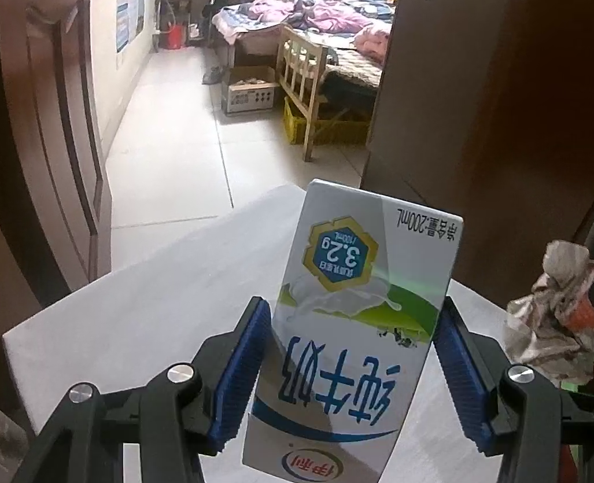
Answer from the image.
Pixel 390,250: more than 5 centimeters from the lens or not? Yes
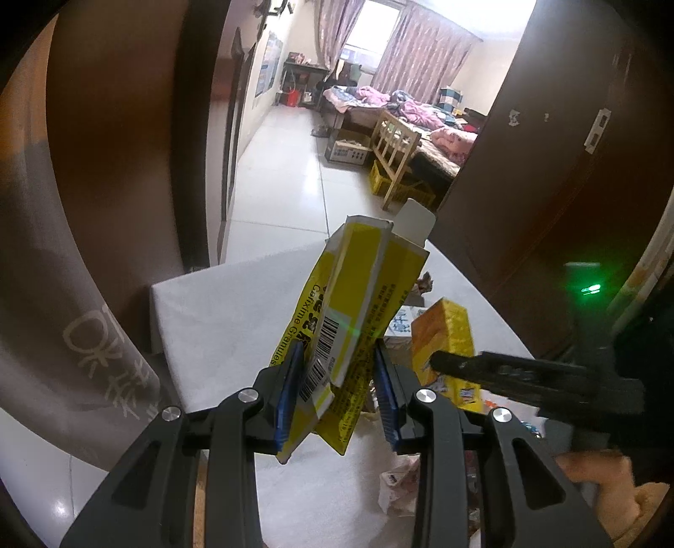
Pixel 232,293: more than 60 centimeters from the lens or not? No
